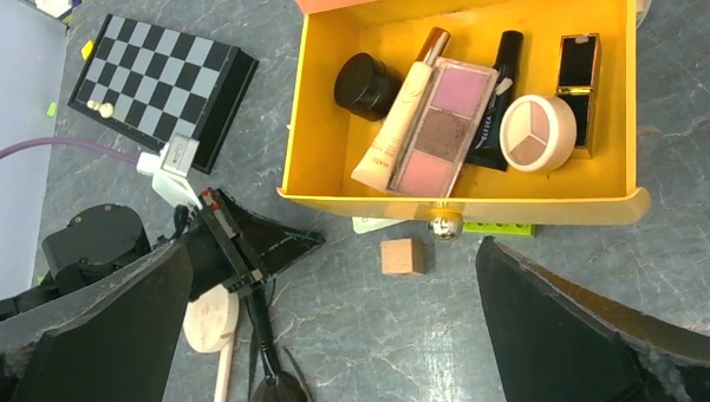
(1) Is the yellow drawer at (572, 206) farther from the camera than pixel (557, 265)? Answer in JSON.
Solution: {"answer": false}
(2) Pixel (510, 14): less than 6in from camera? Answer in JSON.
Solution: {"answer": false}
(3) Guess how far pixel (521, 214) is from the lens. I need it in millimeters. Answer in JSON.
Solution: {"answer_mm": 311}
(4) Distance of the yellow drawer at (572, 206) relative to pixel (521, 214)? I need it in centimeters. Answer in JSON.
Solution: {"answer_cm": 4.4}
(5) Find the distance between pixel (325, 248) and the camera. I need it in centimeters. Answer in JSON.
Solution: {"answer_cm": 52.8}
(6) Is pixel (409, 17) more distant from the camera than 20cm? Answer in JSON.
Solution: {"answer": true}
